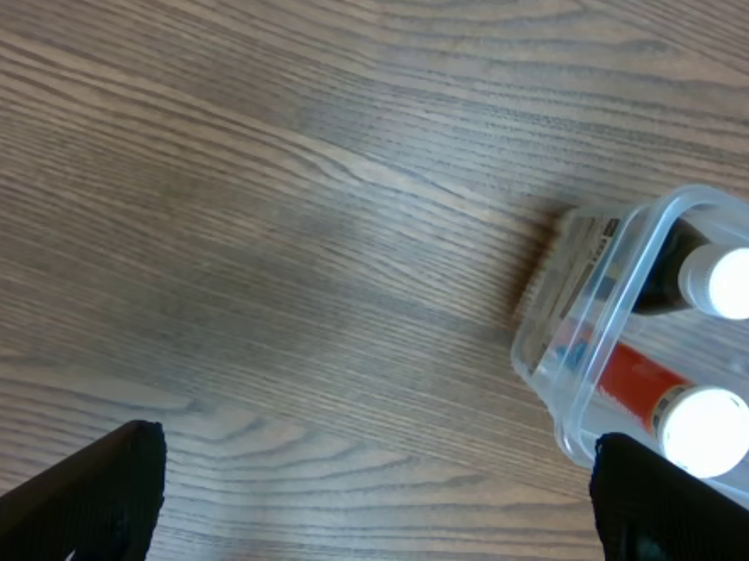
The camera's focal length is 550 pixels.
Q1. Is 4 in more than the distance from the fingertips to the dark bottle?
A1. No

